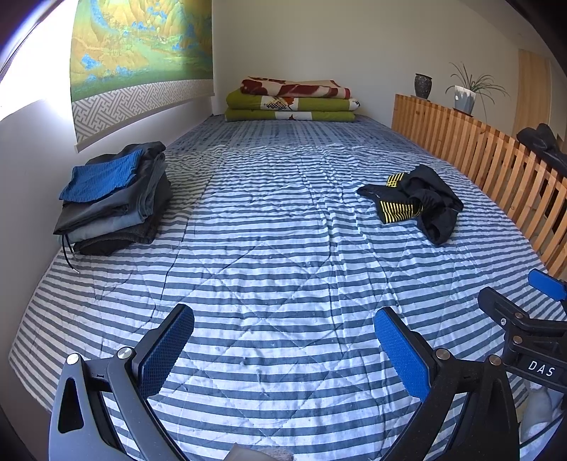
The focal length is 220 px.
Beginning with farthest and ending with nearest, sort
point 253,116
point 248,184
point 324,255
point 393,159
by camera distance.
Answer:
point 253,116
point 393,159
point 248,184
point 324,255

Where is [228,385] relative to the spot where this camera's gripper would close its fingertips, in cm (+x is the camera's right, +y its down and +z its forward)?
(-6.2, 12.2, 6.4)

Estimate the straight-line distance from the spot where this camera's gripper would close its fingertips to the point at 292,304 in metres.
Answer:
0.16

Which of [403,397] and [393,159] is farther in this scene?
[393,159]

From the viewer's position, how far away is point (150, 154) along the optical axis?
403 mm

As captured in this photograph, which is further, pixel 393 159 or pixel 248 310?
pixel 393 159

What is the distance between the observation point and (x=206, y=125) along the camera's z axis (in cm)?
130.2

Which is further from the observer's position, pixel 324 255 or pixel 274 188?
pixel 274 188

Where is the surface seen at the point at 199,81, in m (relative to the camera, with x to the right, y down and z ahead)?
(-0.600, -1.129, 1.141)

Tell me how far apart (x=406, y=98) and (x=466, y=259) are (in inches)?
49.43

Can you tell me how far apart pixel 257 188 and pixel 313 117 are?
1047 millimetres

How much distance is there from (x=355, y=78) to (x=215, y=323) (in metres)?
2.04

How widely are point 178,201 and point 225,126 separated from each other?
0.97 m

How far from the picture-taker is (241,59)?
1.33 meters

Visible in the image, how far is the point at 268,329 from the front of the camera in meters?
0.25

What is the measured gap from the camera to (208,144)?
2.888 feet

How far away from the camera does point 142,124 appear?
0.67 metres

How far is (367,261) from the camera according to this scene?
13.10 inches

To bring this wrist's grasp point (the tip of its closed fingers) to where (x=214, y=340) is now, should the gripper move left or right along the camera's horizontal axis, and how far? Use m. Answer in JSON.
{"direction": "left", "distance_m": 0.086}

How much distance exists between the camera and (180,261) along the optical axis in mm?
338

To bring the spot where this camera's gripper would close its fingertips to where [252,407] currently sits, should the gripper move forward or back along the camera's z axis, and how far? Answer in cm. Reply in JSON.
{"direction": "forward", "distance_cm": 4.6}

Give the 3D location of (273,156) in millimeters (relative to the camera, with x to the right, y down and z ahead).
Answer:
(-37, -275, 669)

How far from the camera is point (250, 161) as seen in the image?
64.9 cm

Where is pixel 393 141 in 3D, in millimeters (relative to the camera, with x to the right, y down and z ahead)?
(587, -538, 978)

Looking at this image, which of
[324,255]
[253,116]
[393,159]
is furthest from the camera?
[253,116]

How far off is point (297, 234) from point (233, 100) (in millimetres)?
1285

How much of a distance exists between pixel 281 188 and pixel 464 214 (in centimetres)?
50.2
